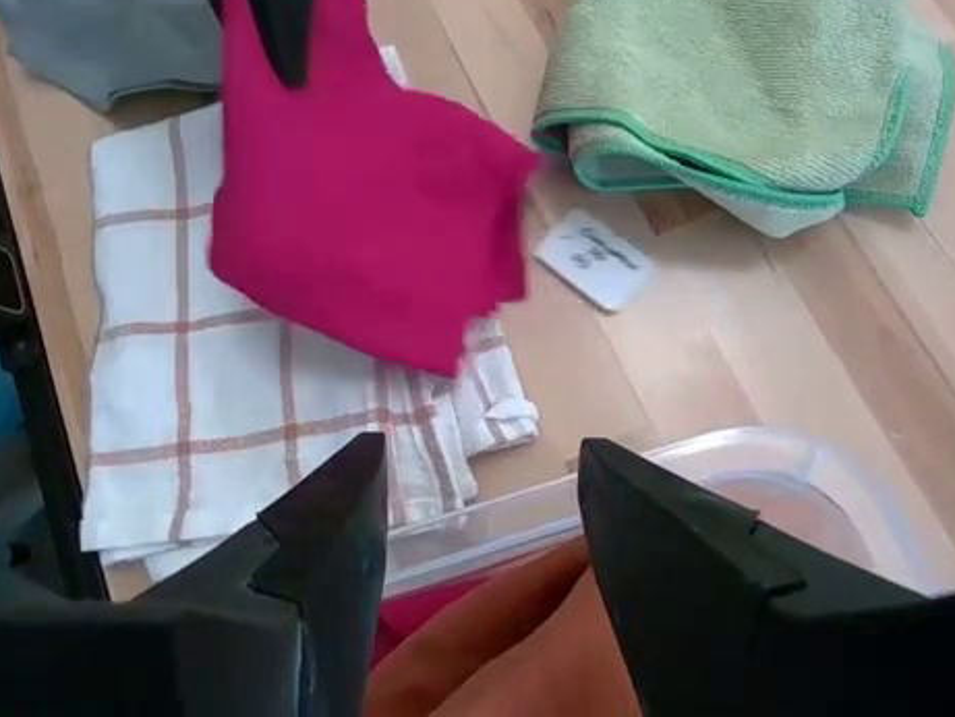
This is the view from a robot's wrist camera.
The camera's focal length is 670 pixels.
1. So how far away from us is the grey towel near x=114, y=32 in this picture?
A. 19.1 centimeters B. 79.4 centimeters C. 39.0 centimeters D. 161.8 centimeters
C
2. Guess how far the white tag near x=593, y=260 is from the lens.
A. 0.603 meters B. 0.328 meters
B
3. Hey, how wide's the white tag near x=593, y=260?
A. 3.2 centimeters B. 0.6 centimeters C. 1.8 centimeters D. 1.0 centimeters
A
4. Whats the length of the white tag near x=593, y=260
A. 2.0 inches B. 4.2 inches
A
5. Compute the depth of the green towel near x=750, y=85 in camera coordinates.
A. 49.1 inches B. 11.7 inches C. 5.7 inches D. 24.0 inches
B
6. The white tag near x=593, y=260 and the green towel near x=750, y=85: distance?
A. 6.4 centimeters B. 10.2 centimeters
B
